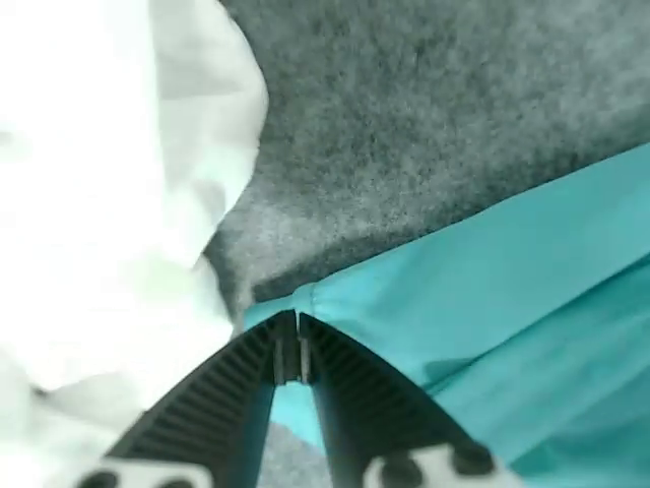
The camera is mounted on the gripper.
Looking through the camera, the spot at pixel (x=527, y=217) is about 0.133 metres away.
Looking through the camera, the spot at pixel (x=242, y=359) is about 0.109 metres away.
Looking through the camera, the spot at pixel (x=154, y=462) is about 0.078 metres away.
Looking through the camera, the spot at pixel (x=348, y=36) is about 0.133 metres away.
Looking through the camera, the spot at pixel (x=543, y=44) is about 0.133 metres away.
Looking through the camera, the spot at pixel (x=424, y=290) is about 0.140 metres away.
